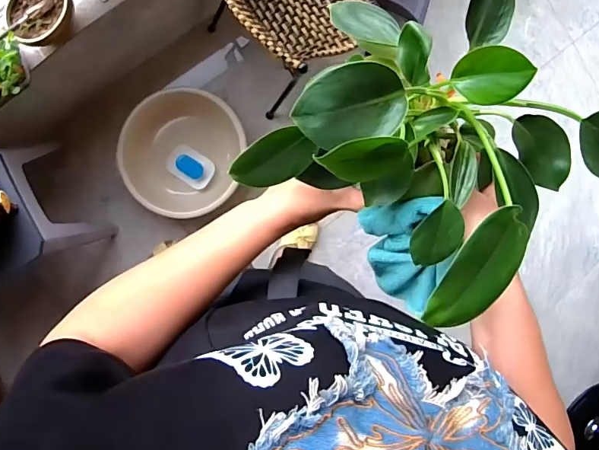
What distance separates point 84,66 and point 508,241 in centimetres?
108.7

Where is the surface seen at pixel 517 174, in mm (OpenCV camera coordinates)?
(178, -38, 349)

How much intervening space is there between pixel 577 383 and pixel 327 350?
6.283 feet

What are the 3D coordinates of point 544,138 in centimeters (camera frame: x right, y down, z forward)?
(22.3, -7.4, 37.6)

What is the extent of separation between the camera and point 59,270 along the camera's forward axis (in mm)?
1432

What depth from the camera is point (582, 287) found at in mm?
1585

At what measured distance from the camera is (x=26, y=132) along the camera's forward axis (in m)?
1.083

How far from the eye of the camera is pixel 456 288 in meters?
0.269

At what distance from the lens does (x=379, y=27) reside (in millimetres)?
368

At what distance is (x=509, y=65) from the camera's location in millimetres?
301

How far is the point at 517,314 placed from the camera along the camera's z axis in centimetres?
36.4

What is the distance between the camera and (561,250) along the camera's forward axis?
157.2cm

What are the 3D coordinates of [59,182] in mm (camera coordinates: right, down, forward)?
(-831, -136, 1463)

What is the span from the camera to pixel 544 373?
37.2cm
